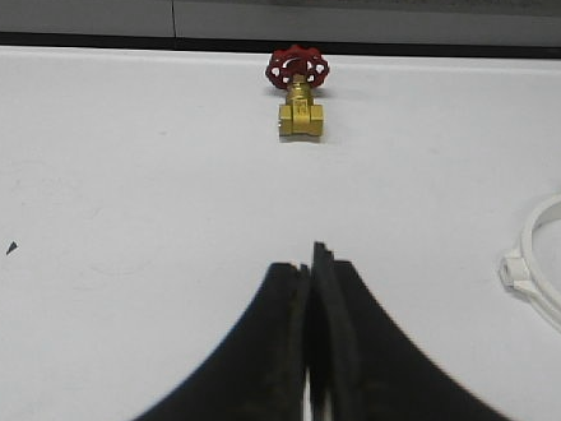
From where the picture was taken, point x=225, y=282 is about 396 mm away.
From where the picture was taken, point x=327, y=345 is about 98 mm away.
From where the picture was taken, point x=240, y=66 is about 556 mm away.
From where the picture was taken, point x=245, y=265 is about 406 mm away.
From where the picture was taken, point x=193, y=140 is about 485 mm away.
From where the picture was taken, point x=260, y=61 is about 565 mm away.
